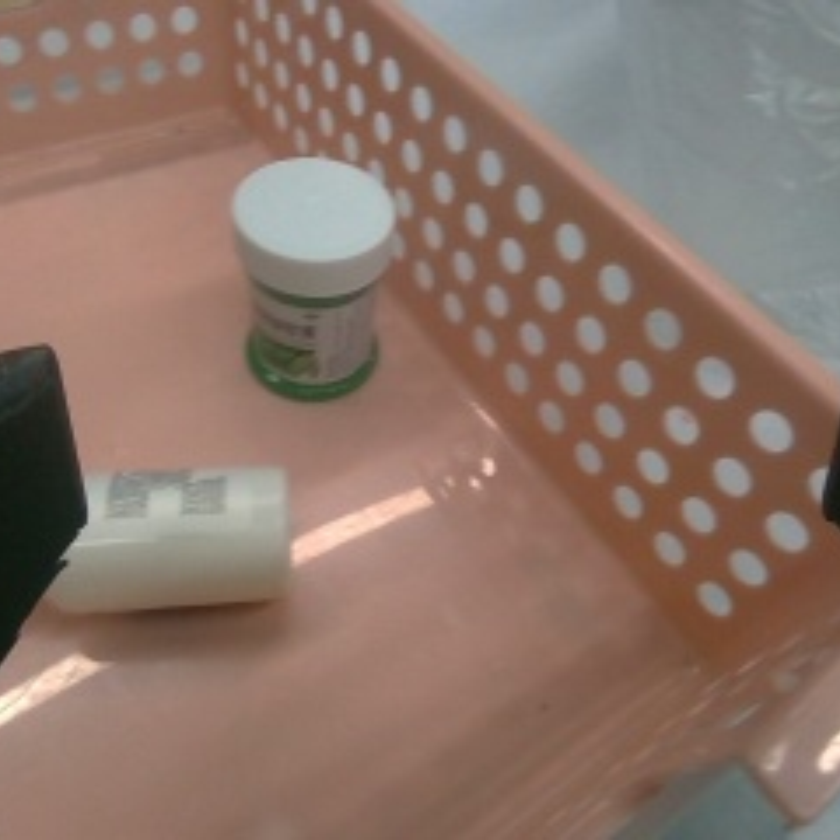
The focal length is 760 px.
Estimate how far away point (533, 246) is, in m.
0.18
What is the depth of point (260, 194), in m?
0.19
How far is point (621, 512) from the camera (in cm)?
19.0
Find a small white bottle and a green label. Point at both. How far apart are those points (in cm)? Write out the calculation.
Small white bottle: pixel (183, 533), depth: about 16.0 cm
Green label: pixel (313, 271), depth: about 17.9 cm
Offset across the image: about 6.4 cm
Depth offset = 17.9 - 16.0 = 1.9 cm
Distance = sqrt(offset across the image^2 + depth offset^2) = sqrt(6.4^2 + 1.9^2) = 6.7 cm
